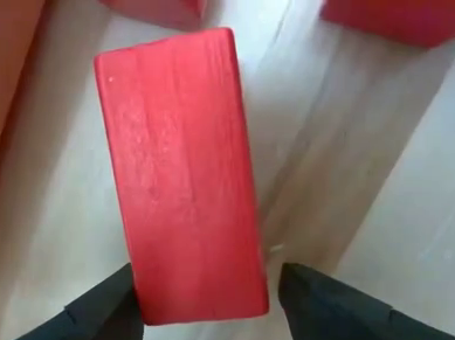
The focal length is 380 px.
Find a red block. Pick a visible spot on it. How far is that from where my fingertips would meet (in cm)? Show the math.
Where the fingertips would meet: pixel (217, 280), depth ~ 11.0 cm
Red block: pixel (181, 175), depth ~ 8.0 cm
Ahead = object depth - fingertip depth = 8.0 - 11.0 = -3.0 cm
Right of the fingertips ~ -1.0 cm
Down from the fingertips ~ -2.7 cm
Distance = sqrt(ahead**2 + right**2 + down**2) = sqrt((-3.0)**2 + (-1.0)**2 + (-2.7)**2) = 4.2 cm
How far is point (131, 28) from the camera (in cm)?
10.6
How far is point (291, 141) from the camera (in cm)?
10.4
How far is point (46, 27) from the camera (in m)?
0.108
